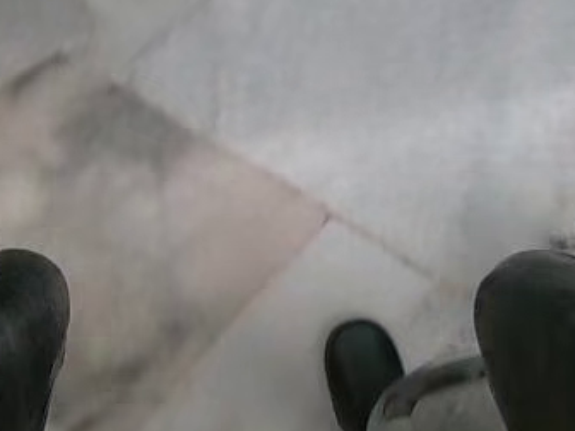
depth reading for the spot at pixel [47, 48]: 62.8 cm
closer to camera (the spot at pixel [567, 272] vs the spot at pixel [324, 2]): The spot at pixel [567, 272]
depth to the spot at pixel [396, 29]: 64.6 cm
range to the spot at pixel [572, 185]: 65.1 cm
